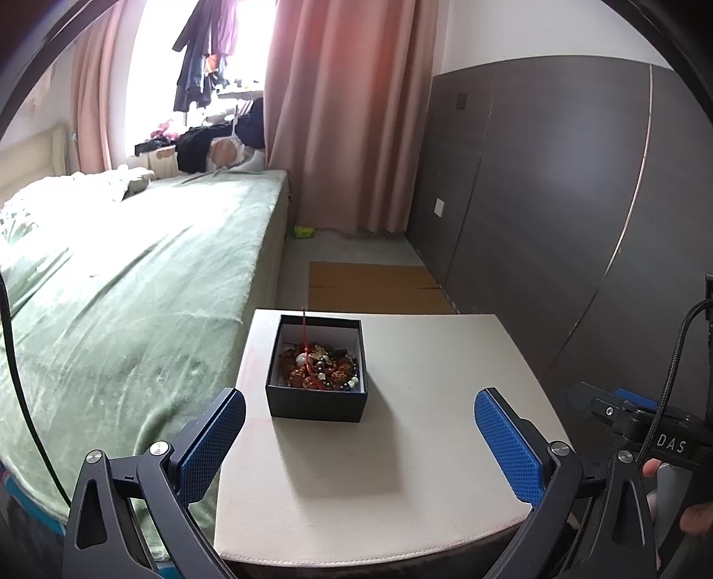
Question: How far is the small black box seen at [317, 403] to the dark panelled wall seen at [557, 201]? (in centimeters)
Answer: 82.1

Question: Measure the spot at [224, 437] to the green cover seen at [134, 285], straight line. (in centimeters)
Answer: 55.1

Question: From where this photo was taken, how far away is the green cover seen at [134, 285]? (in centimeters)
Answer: 42.9

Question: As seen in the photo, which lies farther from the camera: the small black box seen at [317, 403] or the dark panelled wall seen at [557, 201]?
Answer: dark panelled wall

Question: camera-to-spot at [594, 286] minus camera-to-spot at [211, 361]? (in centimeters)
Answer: 17.6

